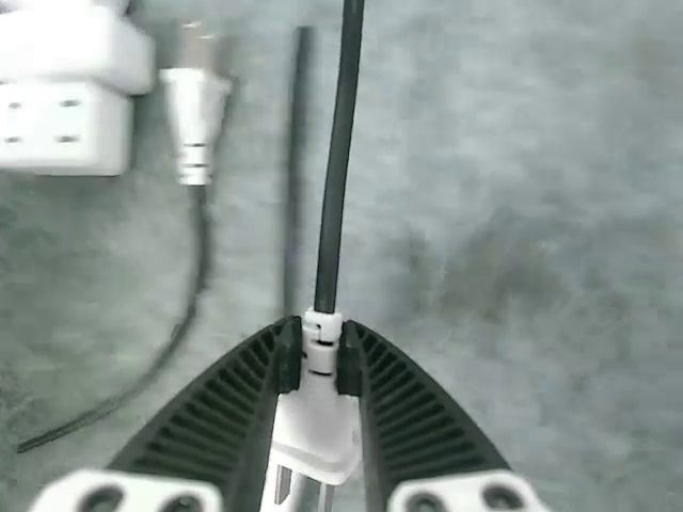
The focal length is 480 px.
the surface at [601, 362] camera depth	170 millimeters
depth of the surface at [294, 200]	184 millimeters
depth at the surface at [399, 134]	180 millimeters
lens-to-surface at [148, 145] distance	191 millimeters
distance between the surface at [148, 145] and the surface at [601, 362]	186 millimeters
viewer distance to the surface at [270, 213]	185 millimeters
the surface at [163, 253] observed depth	193 millimeters
